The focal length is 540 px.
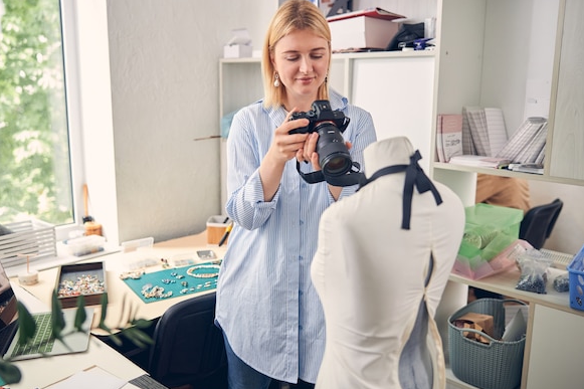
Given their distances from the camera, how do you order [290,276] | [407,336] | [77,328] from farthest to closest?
1. [290,276]
2. [407,336]
3. [77,328]

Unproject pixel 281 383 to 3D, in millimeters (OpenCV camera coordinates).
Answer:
(-42, 785, 2264)

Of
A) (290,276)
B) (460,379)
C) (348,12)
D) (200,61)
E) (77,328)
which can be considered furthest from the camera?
(200,61)

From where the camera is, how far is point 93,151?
265 cm

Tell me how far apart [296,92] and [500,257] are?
3.21ft

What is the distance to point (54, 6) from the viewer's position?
2.55 m

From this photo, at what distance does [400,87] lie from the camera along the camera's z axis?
6.86 feet

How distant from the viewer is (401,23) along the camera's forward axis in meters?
2.21

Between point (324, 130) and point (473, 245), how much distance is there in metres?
0.96

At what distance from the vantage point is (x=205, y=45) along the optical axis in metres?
2.77

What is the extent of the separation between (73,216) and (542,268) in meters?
2.16

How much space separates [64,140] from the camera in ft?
8.80

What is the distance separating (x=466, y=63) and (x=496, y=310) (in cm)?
93

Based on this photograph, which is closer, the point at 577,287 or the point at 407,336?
the point at 407,336

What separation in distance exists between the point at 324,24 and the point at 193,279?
45.9 inches

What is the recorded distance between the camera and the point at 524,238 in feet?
6.75

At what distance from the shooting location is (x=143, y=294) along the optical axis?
79.0 inches

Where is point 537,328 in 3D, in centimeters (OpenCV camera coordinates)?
(79, 43, 175)

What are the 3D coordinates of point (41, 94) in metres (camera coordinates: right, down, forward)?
(-1.18, -0.47, 2.57)

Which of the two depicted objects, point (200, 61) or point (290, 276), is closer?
point (290, 276)

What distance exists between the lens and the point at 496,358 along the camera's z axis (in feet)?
6.03

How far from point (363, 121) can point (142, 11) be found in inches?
57.4

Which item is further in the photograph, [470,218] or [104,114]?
[104,114]
